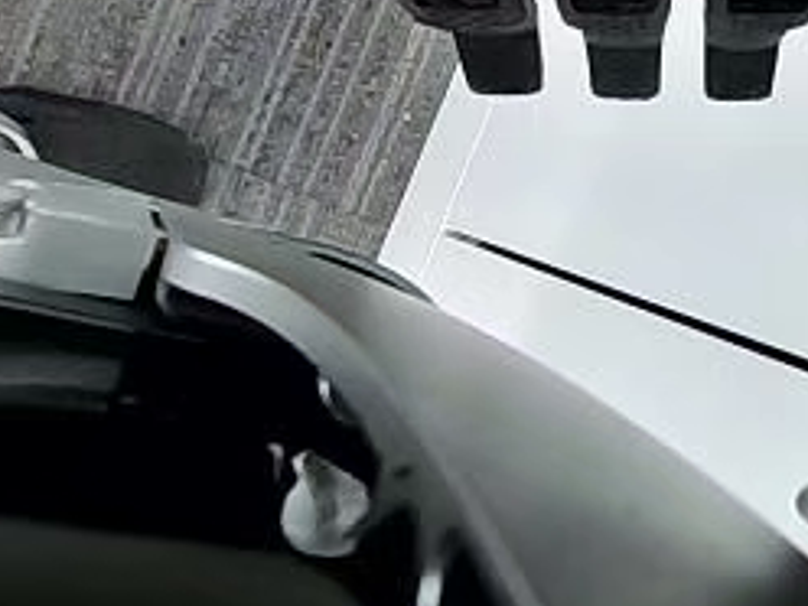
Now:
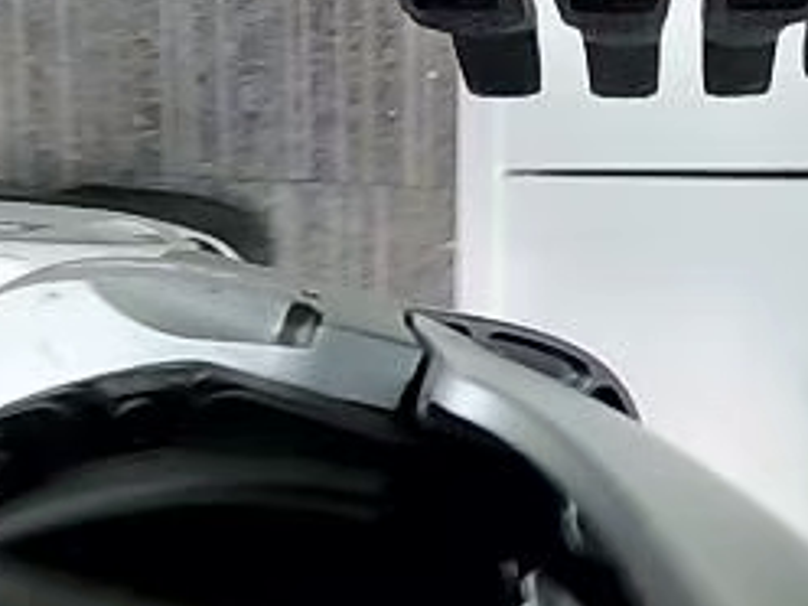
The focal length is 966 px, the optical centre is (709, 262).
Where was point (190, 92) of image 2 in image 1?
[167, 49]
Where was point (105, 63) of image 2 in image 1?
out of view
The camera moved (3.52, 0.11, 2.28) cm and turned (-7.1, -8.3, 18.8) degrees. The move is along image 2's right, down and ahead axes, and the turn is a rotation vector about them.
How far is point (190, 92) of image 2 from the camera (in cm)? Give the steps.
Same point in image 1: (167, 49)
Lens distortion: small
With the camera's turn undone = (167, 49) rotated by (7.1, 8.3, -18.8) degrees = (271, 100)
Shift in x = 271 - 190 = 81 px
Pixels from centre = 271 - 709 = -438 px
Depth = (focal length * move right - pixels from centre * move ahead) / shift = (966 * 3.52 - (-438) * 2.28) / 81 = (3400.32 - (-998.64)) / 81 = 4398.96 / 81 = 54.3 cm
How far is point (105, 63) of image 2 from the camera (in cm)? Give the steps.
Same point in image 1: out of view, so can't triangulate
Depth by eye: about 52.6 cm
